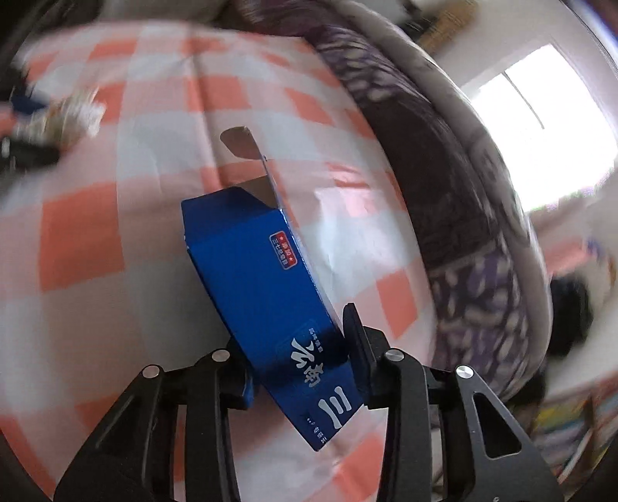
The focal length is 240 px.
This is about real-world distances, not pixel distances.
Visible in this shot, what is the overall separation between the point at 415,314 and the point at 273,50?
424mm

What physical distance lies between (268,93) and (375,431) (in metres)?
0.332

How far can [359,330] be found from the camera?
95 millimetres

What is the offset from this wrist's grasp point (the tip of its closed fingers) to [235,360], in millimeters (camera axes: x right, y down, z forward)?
(-29, 4, -49)

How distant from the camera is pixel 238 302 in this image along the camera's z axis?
81 mm

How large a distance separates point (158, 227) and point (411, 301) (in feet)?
0.776

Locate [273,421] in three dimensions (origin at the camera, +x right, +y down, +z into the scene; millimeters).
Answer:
(-21, 99, 114)

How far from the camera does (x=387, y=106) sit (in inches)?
12.01

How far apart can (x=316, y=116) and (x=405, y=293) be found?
21.6 cm

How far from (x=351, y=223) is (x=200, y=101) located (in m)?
0.173

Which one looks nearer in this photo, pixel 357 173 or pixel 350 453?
pixel 350 453

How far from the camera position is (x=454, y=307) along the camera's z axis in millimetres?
283

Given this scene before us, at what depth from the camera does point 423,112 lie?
0.976ft

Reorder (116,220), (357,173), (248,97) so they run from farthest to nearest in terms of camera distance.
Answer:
1. (357,173)
2. (248,97)
3. (116,220)

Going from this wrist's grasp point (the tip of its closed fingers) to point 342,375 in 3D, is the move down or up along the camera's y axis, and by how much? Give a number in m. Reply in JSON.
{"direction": "down", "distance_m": 0.018}

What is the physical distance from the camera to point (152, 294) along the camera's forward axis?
0.104 metres

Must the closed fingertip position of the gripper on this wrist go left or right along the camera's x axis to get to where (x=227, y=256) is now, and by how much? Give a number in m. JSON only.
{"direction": "left", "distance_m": 0.030}

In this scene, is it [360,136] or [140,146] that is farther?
[360,136]

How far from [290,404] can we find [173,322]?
0.235 feet

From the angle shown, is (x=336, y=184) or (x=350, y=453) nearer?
(x=350, y=453)

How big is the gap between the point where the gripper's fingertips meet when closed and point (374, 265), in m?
0.101

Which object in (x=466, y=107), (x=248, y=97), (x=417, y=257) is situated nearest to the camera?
(x=248, y=97)

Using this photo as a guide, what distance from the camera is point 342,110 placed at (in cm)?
29.2

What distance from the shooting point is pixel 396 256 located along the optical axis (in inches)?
9.39

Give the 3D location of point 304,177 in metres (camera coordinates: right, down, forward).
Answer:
(-0.003, -0.062, 0.189)

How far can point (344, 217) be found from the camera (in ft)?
0.663

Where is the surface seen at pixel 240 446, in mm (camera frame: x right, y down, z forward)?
(-38, 109, 96)
